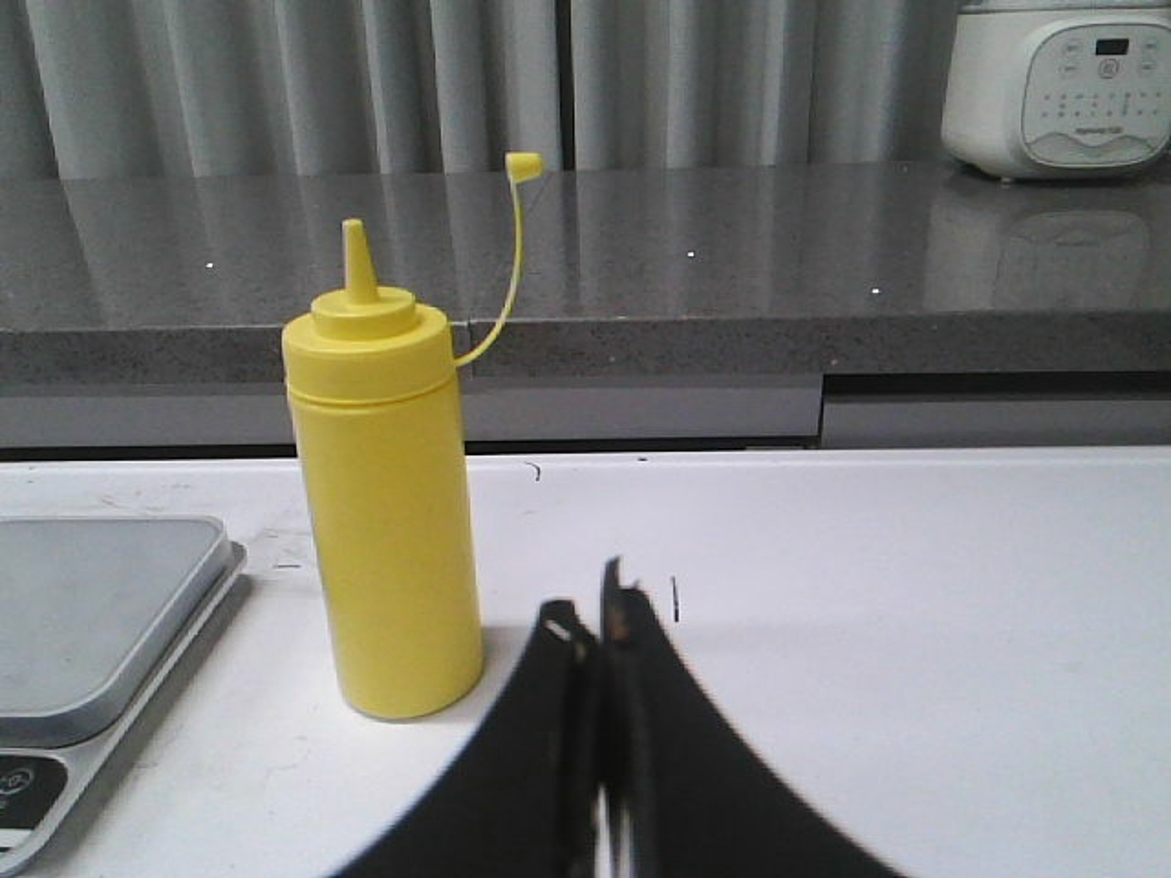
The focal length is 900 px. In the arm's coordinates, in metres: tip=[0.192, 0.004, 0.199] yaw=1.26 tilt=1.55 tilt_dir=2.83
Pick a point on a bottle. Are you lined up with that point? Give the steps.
Bottle: pixel (381, 513)
Going straight down, the gripper lands: below the picture
Offset right in the picture ≈ -0.085 m
Offset up in the picture ≈ 0.200 m
Picture right, in the arm's axes = (cos(yaw), sin(yaw)) = (cos(1.26), sin(1.26)) = (0.306, 0.952)
Picture up, in the arm's axes = (-sin(yaw), cos(yaw)) = (-0.952, 0.306)
Move = offset right · picture right + offset up · picture up = -0.085 · (0.306, 0.952) + 0.200 · (-0.952, 0.306) = (-0.216, -0.020) m
New position = tip + move = (0.192, 0.004) + (-0.216, -0.020) = (-0.024, -0.016) m
Length of the move = √((-0.216)² + (-0.020)²) = 0.217 m
Lined up (within 0.02 m)? 0.217 ≥ 0.02, so no
